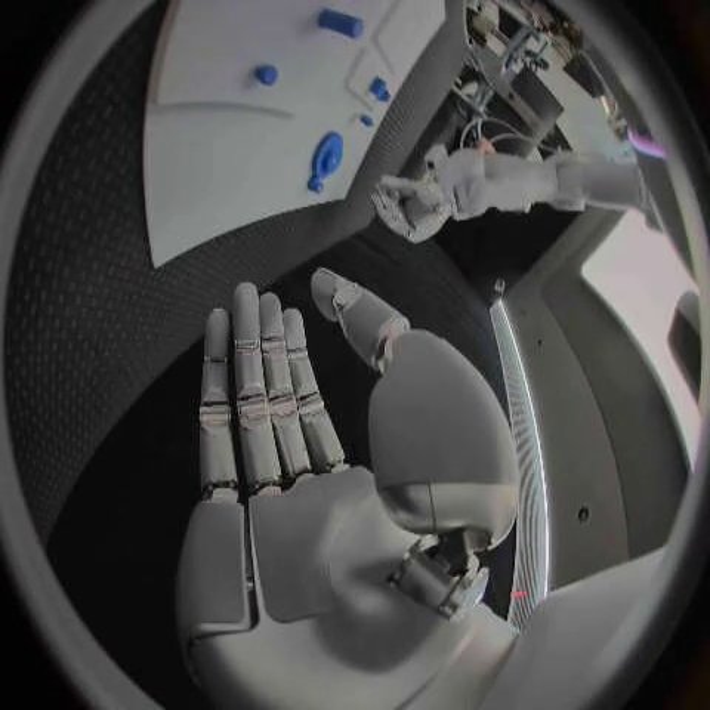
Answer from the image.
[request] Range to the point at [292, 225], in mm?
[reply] 308
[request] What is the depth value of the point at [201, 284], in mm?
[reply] 199
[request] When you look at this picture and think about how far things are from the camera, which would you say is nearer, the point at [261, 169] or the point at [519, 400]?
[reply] point at [261, 169]
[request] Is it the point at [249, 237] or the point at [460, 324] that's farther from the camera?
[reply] point at [460, 324]
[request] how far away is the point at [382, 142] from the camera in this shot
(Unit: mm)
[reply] 357
